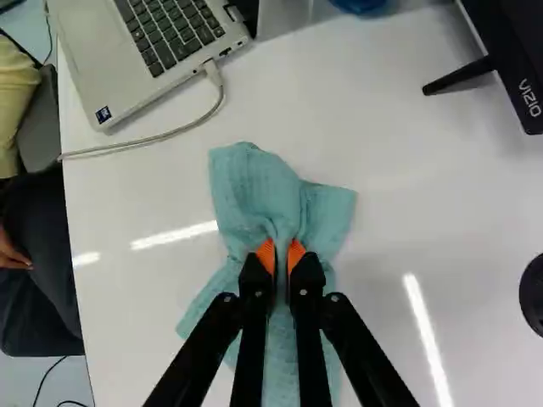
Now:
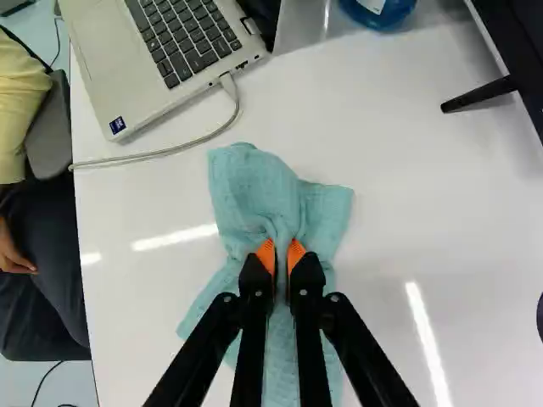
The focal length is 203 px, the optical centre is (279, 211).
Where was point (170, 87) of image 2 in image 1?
[154, 76]
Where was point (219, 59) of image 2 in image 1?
[202, 47]
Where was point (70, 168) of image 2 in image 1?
[59, 159]
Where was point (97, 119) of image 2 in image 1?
[83, 108]
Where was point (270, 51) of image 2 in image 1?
[253, 37]
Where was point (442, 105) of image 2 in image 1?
[424, 88]
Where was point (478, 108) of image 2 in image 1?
[459, 89]
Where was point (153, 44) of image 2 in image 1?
[137, 34]
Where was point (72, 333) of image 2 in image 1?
[71, 328]
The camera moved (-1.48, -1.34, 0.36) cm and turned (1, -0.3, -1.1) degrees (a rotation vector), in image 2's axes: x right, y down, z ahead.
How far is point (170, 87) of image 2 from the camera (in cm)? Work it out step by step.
Same point in image 1: (154, 76)
Lens distortion: small
Without the rotation = (154, 76) rotated by (-1, 0.3, 1.1) degrees = (159, 79)
Parallax in x = 159 - 170 = -11 px
Pixels from centre = 159 - 279 = -120 px
Depth = (focal length * move right - pixels from centre * move ahead) / parallax = (203 * (-1.48) - (-120) * 0.36) / (-11) = (-300.44 - (-43.2)) / (-11) = -257.24 / (-11) = 23.4 cm
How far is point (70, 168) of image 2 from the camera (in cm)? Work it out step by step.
Same point in image 1: (59, 159)
Lens distortion: too large to triangulate
Depth by eye: about 24.6 cm
